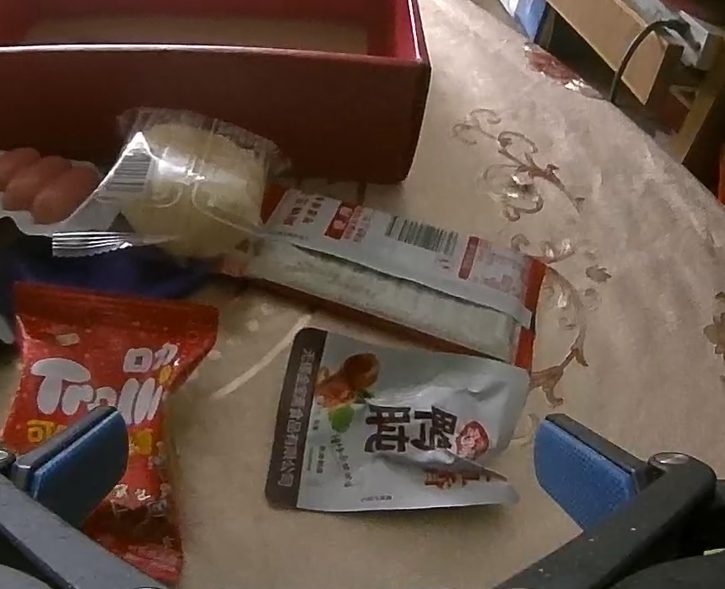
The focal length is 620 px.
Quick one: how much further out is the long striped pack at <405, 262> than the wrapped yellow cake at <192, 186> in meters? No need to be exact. 0.04 m
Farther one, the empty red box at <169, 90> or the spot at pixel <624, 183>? the spot at pixel <624, 183>
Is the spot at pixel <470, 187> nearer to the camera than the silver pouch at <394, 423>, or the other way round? the silver pouch at <394, 423>
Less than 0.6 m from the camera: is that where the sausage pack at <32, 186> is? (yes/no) yes
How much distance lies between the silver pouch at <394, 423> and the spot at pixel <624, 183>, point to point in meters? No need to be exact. 0.21 m
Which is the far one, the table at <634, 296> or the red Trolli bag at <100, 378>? the table
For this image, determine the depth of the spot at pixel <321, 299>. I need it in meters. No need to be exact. 0.25 m
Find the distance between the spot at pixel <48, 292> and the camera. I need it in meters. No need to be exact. 0.21 m
